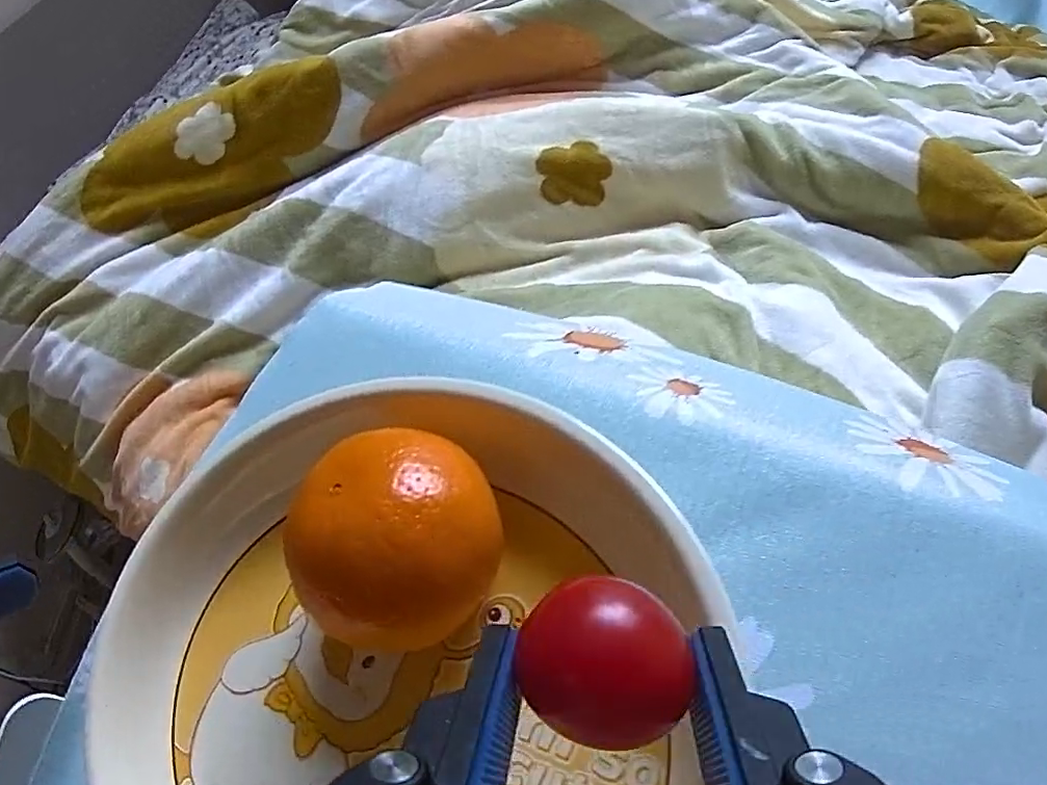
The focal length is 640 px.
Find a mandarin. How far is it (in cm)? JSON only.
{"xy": [391, 525], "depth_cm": 14.1}
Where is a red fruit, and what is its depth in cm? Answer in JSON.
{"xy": [605, 661], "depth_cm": 9.8}
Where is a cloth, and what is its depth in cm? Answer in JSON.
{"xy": [854, 187], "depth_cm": 47.0}
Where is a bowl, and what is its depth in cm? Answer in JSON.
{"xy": [212, 685], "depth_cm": 17.9}
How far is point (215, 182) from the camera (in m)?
0.558
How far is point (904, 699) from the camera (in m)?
0.157
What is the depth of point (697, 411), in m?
0.206
